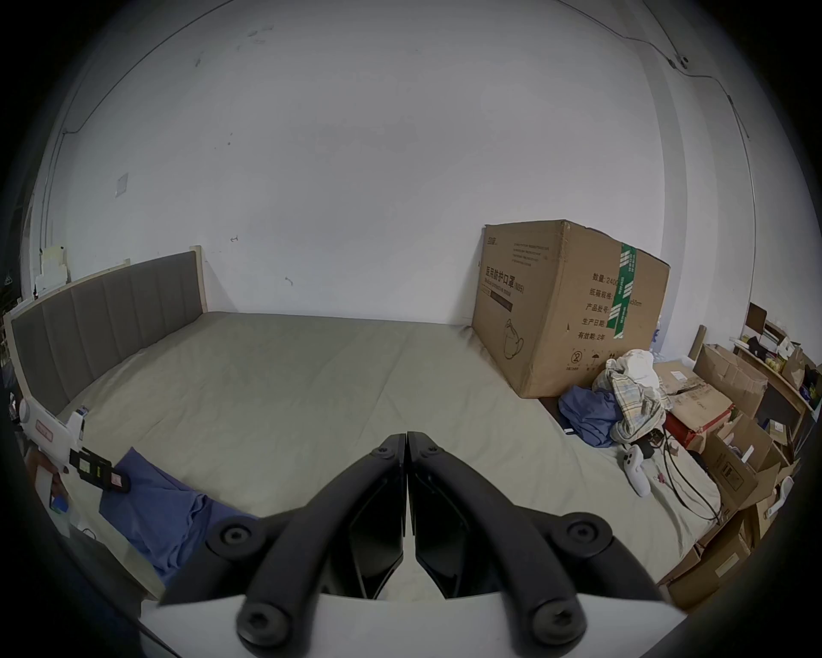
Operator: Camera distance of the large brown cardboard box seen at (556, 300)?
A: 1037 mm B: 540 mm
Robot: B
